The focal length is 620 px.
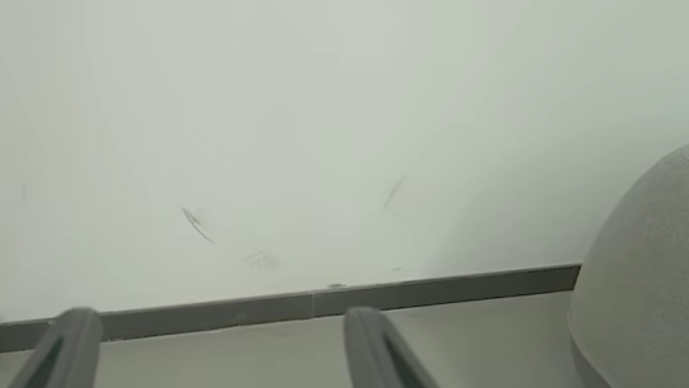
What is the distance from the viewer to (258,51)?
0.739 m

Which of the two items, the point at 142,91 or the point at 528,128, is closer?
the point at 142,91

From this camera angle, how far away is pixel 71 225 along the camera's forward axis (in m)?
0.765

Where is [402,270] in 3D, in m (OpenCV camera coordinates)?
(0.085, 0.115, 0.937)

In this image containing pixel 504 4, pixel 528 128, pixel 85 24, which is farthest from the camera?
pixel 528 128

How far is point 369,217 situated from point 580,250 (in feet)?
1.141

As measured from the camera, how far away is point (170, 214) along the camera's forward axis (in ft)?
2.618

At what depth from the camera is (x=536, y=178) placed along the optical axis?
36.30 inches

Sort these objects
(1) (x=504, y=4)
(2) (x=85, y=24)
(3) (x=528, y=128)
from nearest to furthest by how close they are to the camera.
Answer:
(2) (x=85, y=24) < (1) (x=504, y=4) < (3) (x=528, y=128)

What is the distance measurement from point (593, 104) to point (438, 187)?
0.723 ft

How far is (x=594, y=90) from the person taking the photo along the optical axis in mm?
876

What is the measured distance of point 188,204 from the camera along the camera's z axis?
799mm

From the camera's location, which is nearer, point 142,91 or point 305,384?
point 142,91

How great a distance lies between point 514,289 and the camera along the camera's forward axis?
3.311 ft

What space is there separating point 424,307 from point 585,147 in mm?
314

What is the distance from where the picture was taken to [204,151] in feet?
2.541

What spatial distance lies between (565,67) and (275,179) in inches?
15.22

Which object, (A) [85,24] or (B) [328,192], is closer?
(A) [85,24]

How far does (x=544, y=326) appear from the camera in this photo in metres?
0.949

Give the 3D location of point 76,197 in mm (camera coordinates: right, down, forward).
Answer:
(-340, 0, 751)

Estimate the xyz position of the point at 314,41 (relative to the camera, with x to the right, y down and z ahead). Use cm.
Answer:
(-3.8, -17.7, 75.2)

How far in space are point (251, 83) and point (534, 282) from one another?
0.555 meters

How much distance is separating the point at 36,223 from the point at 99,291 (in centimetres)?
13.1
